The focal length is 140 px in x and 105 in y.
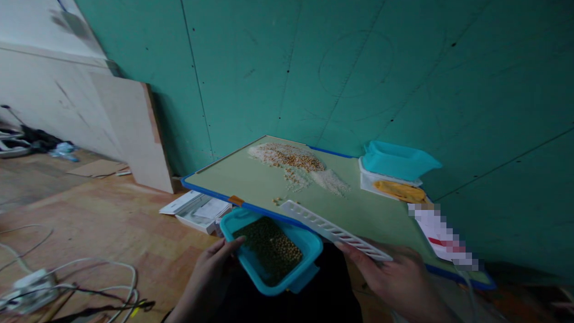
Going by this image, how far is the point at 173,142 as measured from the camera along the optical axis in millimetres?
1015

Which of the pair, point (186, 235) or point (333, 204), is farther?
point (186, 235)

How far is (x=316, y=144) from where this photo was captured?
0.630m

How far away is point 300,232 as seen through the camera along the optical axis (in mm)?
330

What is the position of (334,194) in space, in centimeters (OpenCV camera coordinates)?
(12.7, 11.7, 38.2)

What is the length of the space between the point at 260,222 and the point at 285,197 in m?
0.140

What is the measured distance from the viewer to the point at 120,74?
705 mm

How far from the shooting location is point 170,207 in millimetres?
991

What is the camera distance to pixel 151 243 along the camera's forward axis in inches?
33.40

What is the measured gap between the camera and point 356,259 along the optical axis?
18.8 cm

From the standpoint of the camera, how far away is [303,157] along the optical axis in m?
0.507

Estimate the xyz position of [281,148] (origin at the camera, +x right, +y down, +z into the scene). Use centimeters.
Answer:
(-2.2, -6.6, 54.9)

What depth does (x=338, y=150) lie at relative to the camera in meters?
0.616

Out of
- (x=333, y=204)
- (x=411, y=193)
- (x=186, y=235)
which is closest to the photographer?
(x=333, y=204)

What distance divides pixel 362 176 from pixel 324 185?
6.47 inches

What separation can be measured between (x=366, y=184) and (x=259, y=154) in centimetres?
37.1

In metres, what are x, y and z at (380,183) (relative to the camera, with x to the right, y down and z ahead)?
(0.292, 0.090, 0.439)

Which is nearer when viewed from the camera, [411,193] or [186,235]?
[411,193]

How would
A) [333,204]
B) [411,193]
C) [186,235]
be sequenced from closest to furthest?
[333,204] → [411,193] → [186,235]

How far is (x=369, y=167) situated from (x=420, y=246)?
30.6 centimetres

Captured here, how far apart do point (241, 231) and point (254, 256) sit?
0.077 m

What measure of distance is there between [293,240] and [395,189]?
0.353 m
